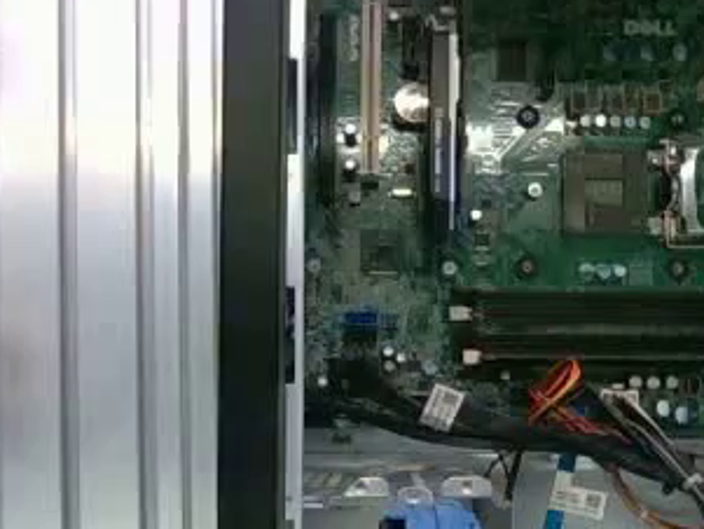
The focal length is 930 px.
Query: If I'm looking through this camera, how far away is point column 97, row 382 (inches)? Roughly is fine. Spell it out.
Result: Nineteen inches.
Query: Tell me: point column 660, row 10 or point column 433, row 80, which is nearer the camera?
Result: Point column 433, row 80.
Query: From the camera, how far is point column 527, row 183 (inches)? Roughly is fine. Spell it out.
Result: Eighteen inches.
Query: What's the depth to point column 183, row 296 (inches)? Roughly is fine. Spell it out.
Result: Nineteen inches.
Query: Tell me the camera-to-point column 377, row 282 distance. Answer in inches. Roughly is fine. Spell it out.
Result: Eighteen inches.
